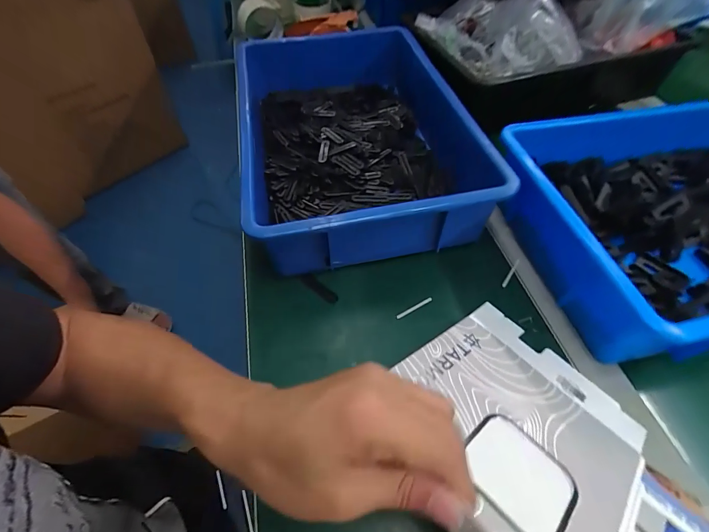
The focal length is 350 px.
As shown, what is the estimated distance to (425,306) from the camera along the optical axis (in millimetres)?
365

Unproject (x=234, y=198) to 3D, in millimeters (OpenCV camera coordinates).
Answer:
(-503, -282, 1463)

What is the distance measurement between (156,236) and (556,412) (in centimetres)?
173.9

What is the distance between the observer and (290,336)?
382mm

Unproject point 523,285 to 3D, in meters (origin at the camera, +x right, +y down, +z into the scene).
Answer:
(0.180, 0.020, 0.371)

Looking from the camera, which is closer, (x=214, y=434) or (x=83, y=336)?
(x=214, y=434)

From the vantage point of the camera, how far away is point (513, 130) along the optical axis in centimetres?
38.0

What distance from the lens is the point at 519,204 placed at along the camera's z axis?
39.2 cm

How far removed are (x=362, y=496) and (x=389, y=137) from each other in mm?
436

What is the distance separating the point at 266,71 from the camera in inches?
21.94

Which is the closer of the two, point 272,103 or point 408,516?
point 408,516

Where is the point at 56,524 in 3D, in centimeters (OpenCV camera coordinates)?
(-16.5, 14.3, 19.3)

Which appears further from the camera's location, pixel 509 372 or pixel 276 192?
pixel 276 192

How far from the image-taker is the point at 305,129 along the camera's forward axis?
0.492 m

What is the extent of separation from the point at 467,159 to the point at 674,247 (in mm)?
244

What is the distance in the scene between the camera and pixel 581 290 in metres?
0.318

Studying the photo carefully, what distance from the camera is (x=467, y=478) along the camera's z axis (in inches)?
6.19

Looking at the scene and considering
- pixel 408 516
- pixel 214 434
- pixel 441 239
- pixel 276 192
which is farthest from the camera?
pixel 276 192

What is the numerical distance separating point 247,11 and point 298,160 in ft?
1.091

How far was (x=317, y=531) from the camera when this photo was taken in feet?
0.852

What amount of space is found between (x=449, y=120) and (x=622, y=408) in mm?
346

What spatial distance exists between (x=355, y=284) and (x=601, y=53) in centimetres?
51.9

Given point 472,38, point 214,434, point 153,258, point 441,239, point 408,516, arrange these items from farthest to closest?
point 153,258 → point 472,38 → point 441,239 → point 408,516 → point 214,434
